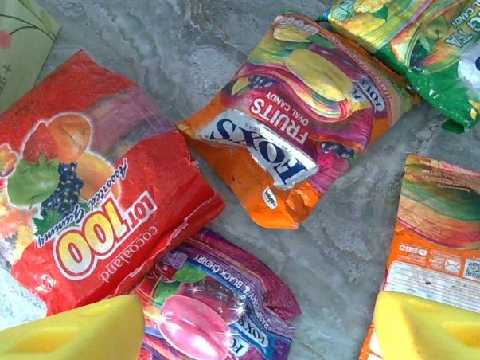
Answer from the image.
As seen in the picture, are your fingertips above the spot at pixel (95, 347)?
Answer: yes
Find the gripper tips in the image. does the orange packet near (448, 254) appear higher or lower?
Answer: higher
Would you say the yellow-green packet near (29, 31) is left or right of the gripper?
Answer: left
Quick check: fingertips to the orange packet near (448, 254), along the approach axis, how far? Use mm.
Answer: 90
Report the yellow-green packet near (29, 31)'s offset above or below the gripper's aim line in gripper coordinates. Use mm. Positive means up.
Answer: 83
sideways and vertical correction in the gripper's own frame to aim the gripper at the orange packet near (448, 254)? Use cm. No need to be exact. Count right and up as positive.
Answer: [12, -5]
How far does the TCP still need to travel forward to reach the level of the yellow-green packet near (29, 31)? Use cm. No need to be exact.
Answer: 22
